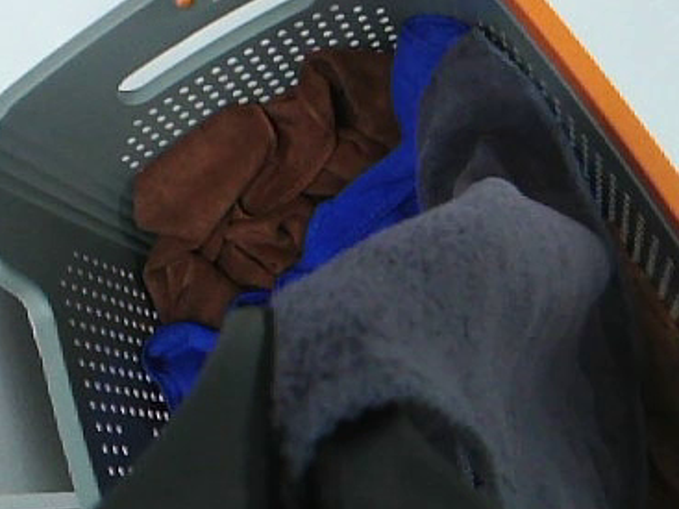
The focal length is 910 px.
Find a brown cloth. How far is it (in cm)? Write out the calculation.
Position in the image: (228, 200)
Edge pixels: (145, 272), (389, 89)
Size in the image = √((389 − 145)² + (272 − 89)²) = 305 px
True size ≈ 17.6 cm
Distance = focal length × true size ÷ size in the image = 910 × 17.6 ÷ 305 = 52.5 cm
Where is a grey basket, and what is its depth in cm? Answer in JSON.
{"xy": [60, 147], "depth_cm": 47.0}
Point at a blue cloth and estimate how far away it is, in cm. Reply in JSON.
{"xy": [380, 200], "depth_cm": 49.7}
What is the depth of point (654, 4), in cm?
54.6
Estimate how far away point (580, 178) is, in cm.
40.8
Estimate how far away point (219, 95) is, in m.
0.511
